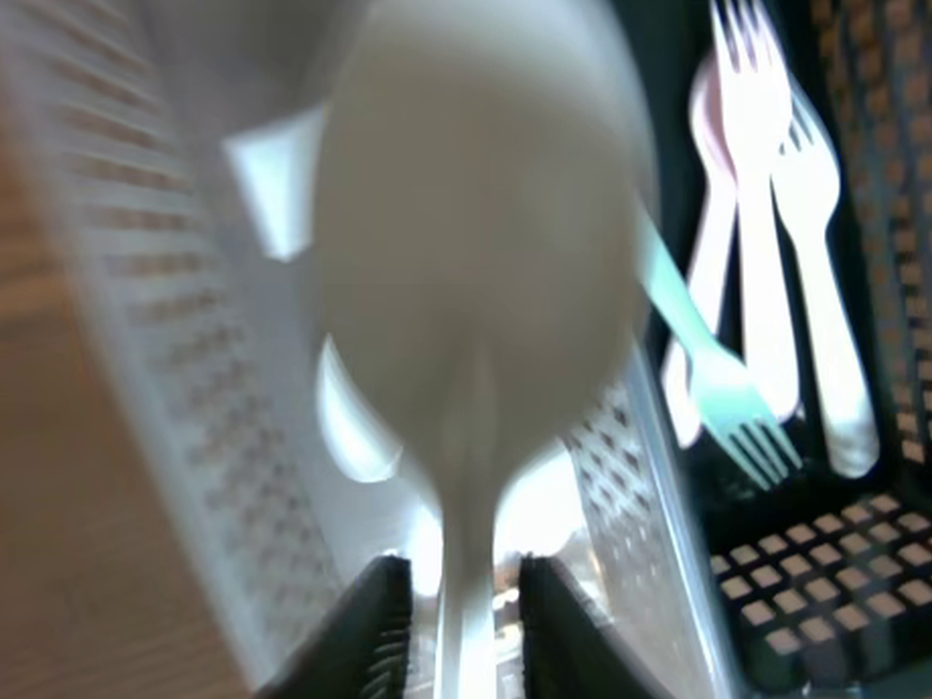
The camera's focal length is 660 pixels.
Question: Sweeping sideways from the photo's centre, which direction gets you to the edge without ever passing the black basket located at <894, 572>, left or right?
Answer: left

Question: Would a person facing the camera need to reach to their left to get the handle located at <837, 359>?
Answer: yes

